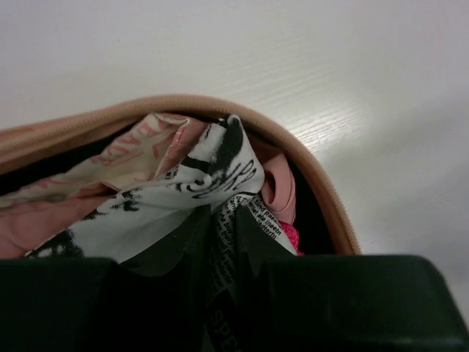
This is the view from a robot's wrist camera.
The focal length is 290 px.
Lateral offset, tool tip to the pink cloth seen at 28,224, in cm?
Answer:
Left: 10.5 centimeters.
